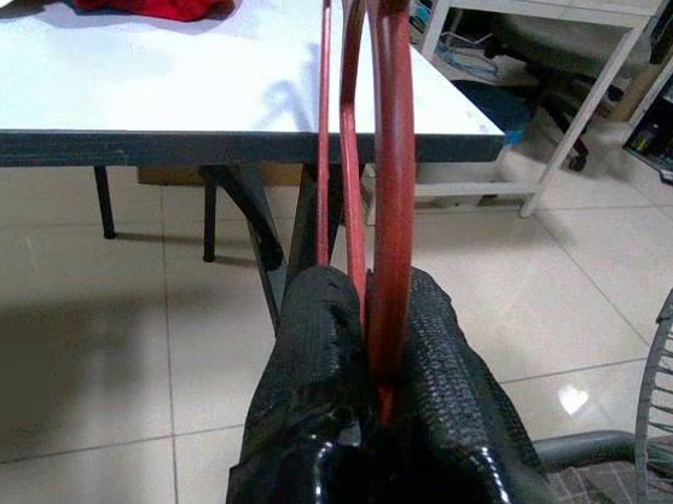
**What is the Euclidean distance between the surface at <56, 428> and the surface at <191, 349>?**
~258 mm

**From the camera, how far is the surface at <56, 428>?**
~812 mm

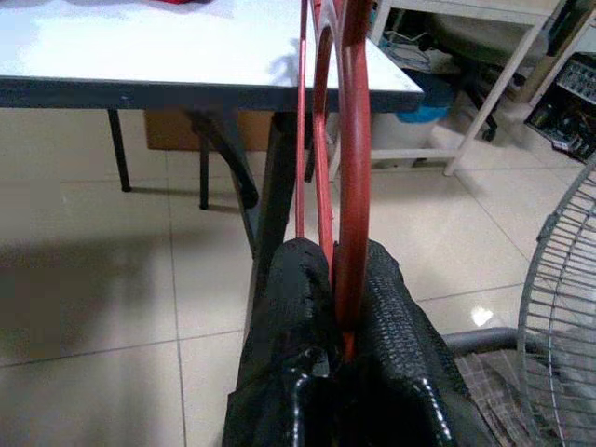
**What is the Euclidean distance between the surface at <119, 140> and the surface at <165, 93>?**
~945 mm

**From the camera, how far is the surface at <206, 349>?**
~852 mm

